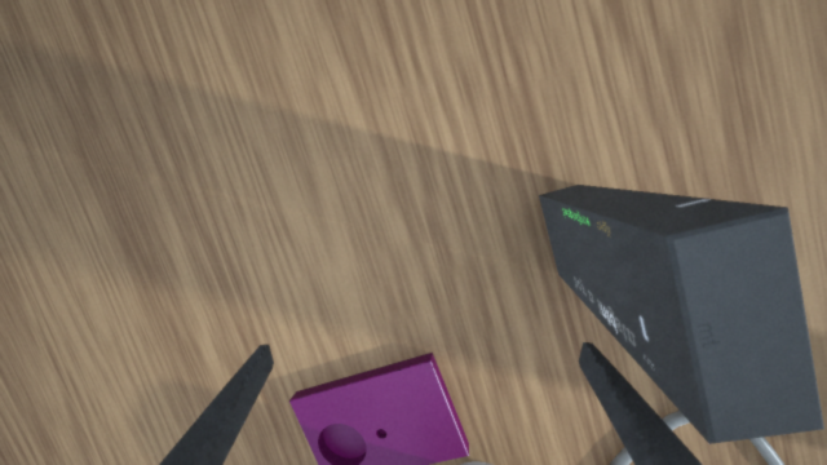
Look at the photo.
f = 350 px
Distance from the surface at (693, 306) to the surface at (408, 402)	167mm
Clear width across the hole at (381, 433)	7mm
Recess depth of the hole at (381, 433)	4mm
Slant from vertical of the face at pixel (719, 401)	90 degrees
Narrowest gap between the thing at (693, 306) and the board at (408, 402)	83mm
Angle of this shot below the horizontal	77 degrees
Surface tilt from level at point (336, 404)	0 degrees
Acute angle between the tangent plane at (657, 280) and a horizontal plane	90 degrees
